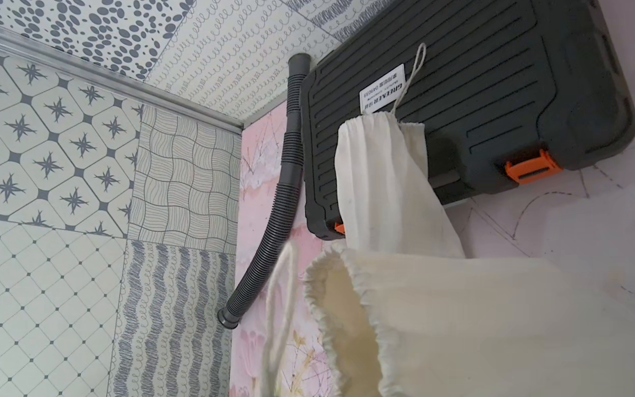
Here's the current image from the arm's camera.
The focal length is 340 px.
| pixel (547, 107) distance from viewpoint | 34.2 cm. |
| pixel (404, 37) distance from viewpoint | 47.8 cm. |
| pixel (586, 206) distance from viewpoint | 37.5 cm. |
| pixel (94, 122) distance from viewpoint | 69.8 cm. |
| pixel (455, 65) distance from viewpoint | 41.7 cm. |
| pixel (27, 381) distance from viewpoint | 51.9 cm. |
